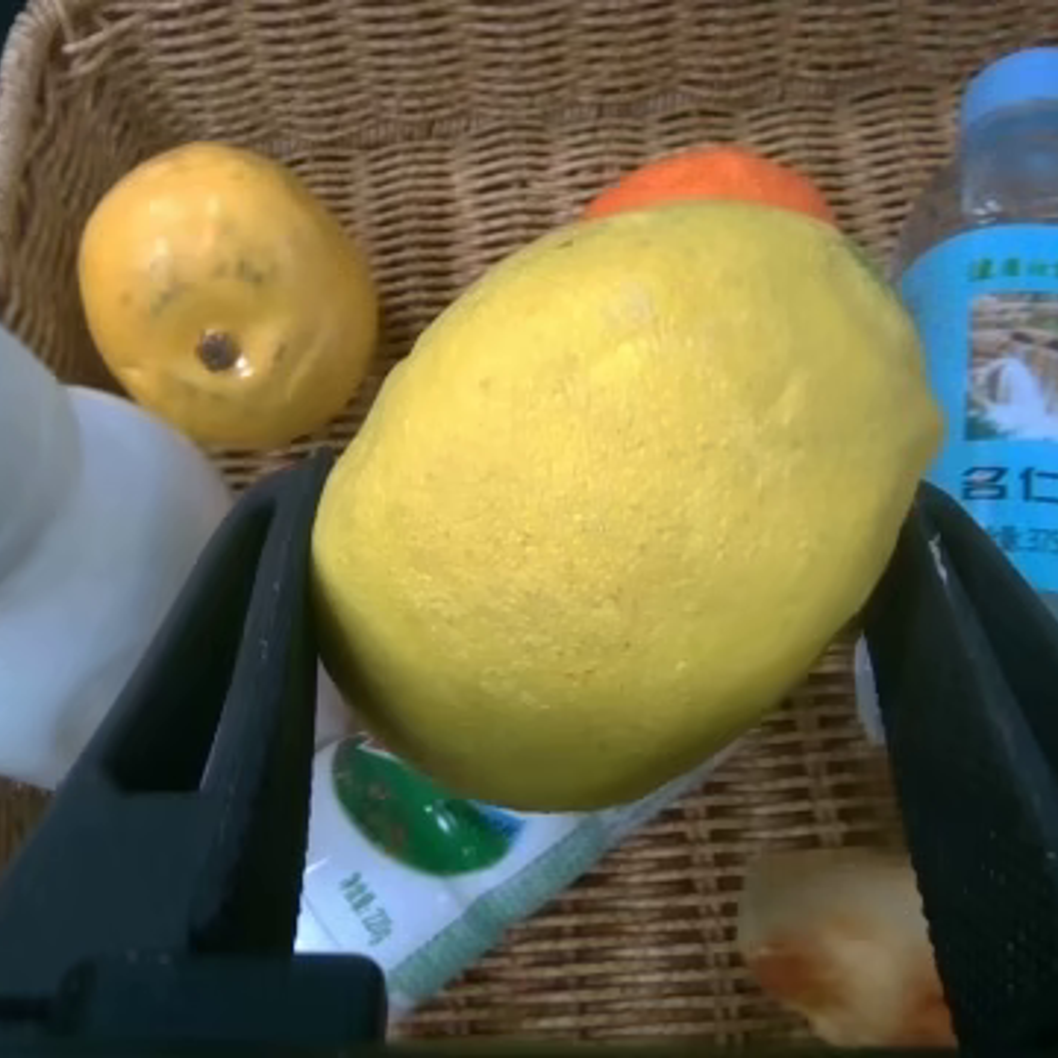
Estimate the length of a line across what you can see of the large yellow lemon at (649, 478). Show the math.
Actual span ≈ 7.8 cm
Edge pixels: (348, 699), (896, 297)
Apparent span = √((896 - 348)² + (699 - 297)²) = 680 px
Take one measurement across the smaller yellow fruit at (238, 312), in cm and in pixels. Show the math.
Actual span ≈ 7.2 cm
Edge pixels: (113, 186), (339, 413)
Apparent span = √((339 - 113)² + (413 - 186)²) = 320 px
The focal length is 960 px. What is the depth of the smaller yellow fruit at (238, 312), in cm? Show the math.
Distance = focal length · actual span / apparent span = 960 · 7.2 / 320 = 21.6 cm
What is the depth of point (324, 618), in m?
0.114
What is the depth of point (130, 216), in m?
0.213
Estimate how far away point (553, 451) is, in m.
0.099
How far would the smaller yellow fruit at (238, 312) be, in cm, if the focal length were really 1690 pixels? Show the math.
Distance = focal length · actual span / apparent span = 1690 · 7.2 / 320 = 38.0 cm
